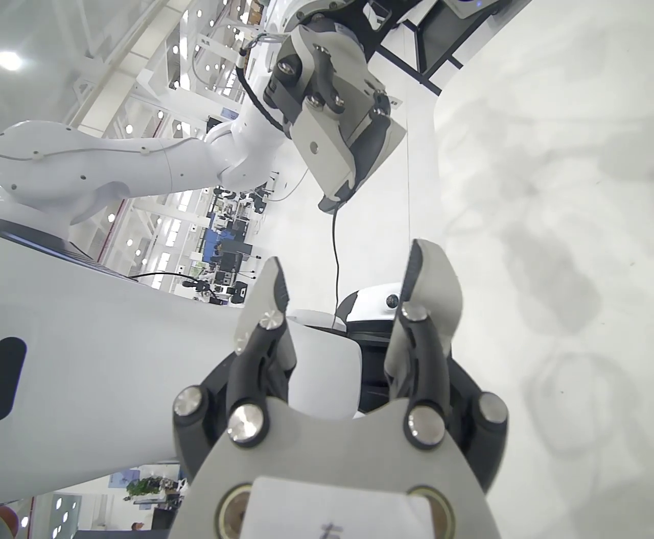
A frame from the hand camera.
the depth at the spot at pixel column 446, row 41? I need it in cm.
About 74.0cm.
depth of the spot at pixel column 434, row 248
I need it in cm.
I'd say 9.9cm.
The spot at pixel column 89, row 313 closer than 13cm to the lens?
Nope
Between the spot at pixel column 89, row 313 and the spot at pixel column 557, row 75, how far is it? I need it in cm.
The distance is about 54.1cm.
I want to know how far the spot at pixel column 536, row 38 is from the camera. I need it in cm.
It's about 25.4cm away.
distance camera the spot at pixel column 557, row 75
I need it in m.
0.229m, roughly.
